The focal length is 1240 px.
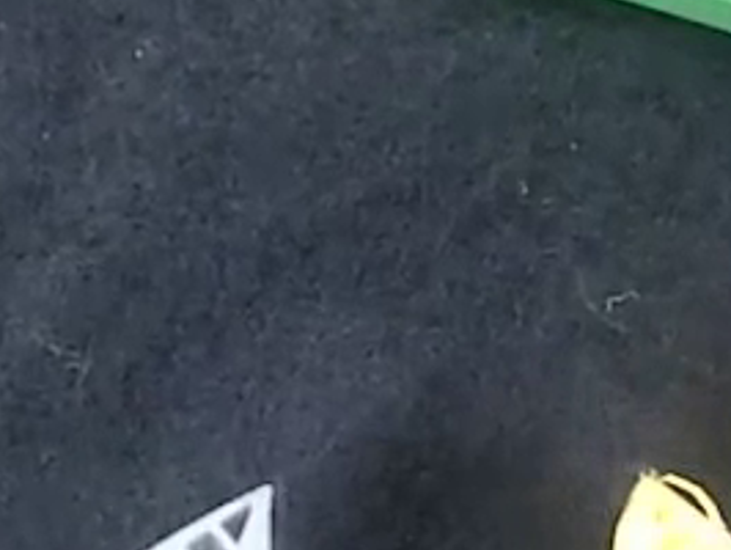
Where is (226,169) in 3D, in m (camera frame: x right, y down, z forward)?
(-0.016, -0.012, 0.145)

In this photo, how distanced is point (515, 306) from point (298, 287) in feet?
0.082

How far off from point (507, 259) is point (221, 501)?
4.3 centimetres

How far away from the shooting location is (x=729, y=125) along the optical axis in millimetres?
145

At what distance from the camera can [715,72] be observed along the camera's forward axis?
0.479 ft

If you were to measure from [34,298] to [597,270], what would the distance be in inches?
2.54

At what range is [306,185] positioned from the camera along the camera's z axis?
14.4 centimetres

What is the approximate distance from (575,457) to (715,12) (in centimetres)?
5.2

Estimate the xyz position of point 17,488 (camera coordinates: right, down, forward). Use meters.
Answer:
(-0.039, 0.024, 0.138)

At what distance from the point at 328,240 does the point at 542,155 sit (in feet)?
0.088

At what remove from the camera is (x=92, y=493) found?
5.45 inches

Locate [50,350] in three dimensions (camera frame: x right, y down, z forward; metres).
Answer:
(-0.036, 0.009, 0.141)

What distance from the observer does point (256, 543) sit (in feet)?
0.391

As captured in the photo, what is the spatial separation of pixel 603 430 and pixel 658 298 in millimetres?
16

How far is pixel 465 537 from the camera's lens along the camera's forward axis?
13.7cm

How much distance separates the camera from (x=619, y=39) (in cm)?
14.7

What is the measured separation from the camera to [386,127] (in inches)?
5.72

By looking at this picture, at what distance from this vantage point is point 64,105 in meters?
0.146
